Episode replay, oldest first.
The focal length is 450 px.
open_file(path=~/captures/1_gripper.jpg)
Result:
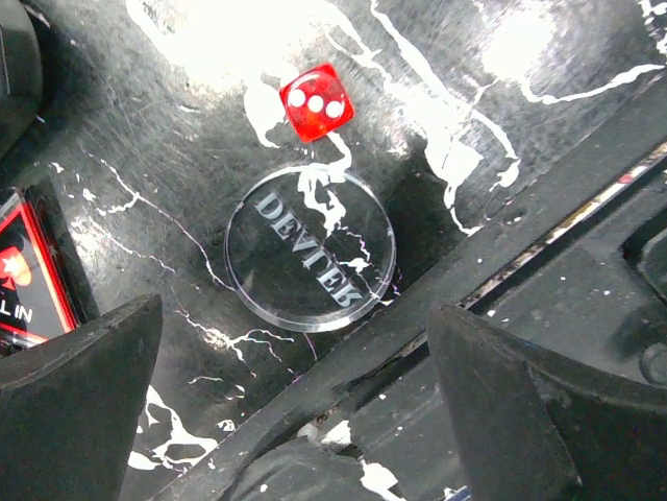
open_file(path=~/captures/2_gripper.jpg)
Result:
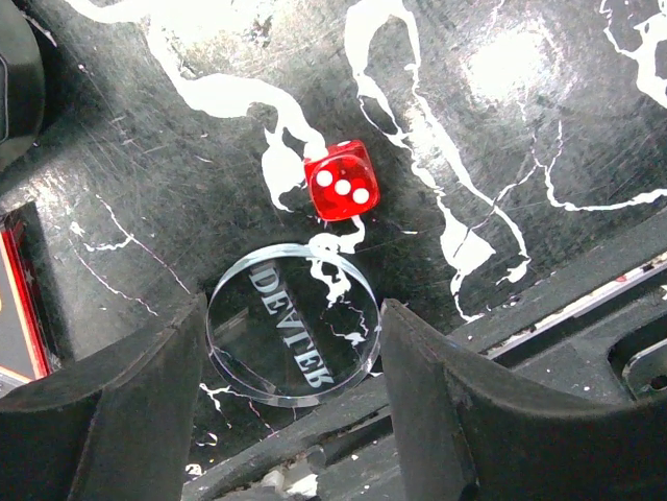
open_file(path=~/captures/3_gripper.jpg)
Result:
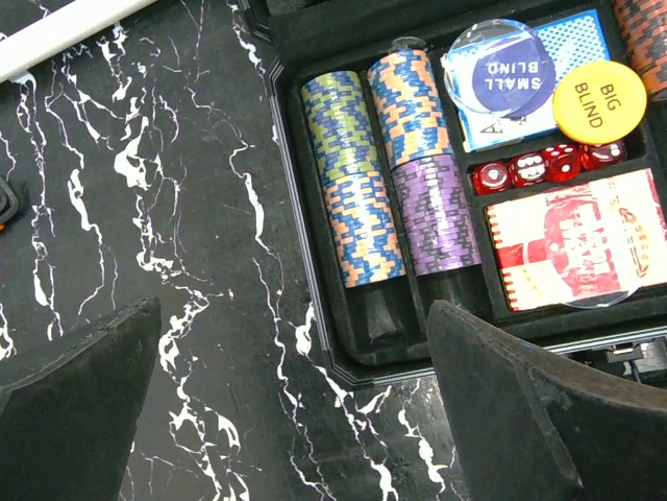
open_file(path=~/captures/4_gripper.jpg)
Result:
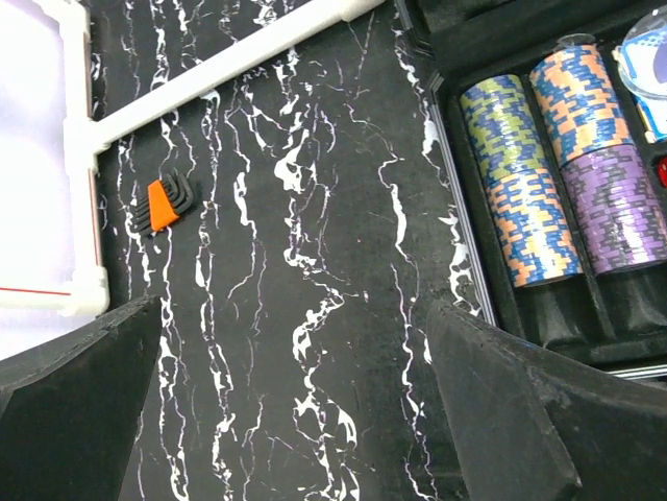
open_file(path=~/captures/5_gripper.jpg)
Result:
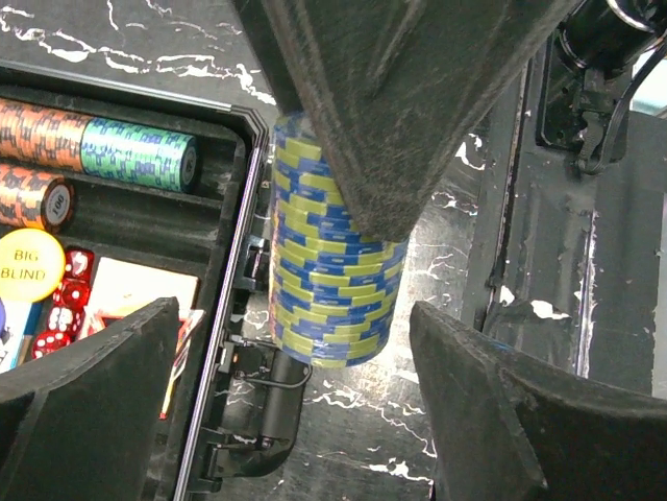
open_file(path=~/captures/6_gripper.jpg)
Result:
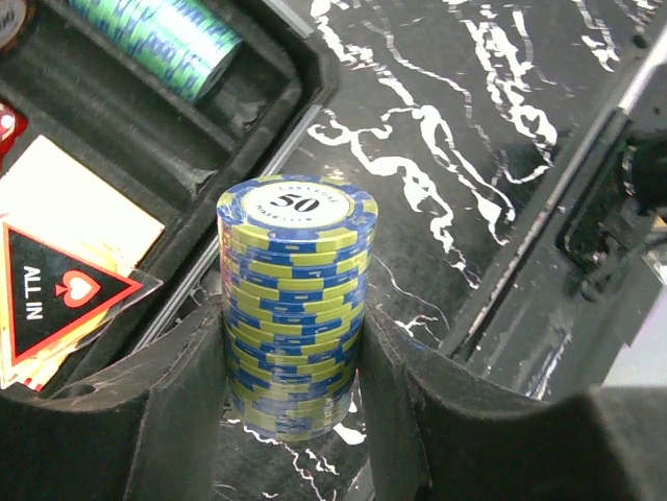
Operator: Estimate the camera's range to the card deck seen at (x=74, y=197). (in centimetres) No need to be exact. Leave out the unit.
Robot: 19
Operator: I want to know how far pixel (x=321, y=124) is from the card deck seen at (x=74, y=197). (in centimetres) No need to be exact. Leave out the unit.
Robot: 14
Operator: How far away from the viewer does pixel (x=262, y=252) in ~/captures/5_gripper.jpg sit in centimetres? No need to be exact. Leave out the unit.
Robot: 29
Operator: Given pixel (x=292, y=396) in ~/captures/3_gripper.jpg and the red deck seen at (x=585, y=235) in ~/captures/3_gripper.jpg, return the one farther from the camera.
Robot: pixel (x=292, y=396) in ~/captures/3_gripper.jpg
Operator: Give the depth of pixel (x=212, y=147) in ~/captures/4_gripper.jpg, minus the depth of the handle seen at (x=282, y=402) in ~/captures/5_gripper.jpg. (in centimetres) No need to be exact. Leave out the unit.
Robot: 16
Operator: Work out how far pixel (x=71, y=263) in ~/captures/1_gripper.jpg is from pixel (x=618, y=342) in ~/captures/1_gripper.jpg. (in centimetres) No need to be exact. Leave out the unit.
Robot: 21
